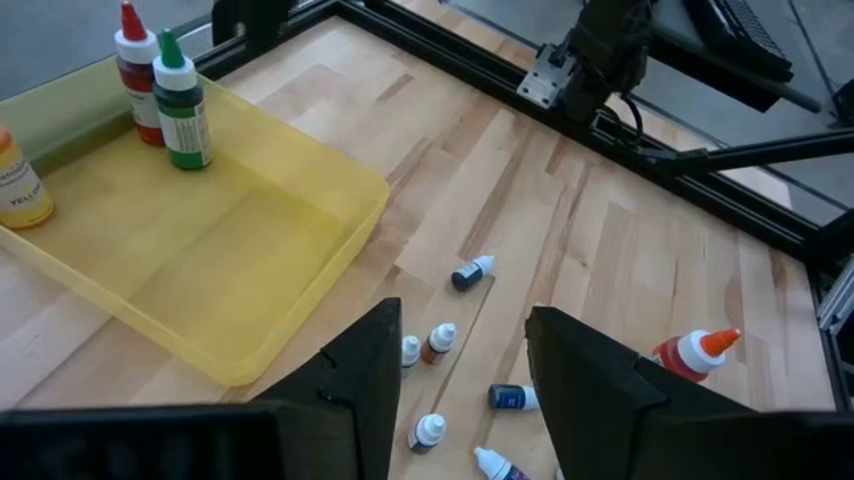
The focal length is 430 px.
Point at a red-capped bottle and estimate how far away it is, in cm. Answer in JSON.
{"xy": [138, 67], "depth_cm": 32.7}
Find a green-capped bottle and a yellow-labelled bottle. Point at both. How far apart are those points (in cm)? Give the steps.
Green-capped bottle: pixel (180, 104), depth: about 33.0 cm
Yellow-labelled bottle: pixel (11, 180), depth: about 28.2 cm
Difference across the image: about 10.7 cm
Depth difference = 33.0 - 28.2 = 4.8 cm
Straight-line distance = sqrt(difference across the image^2 + depth difference^2) = sqrt(10.7^2 + 4.8^2) = 11.7 cm
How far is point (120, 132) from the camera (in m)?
0.382
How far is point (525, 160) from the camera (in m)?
0.527
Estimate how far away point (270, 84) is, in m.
0.482
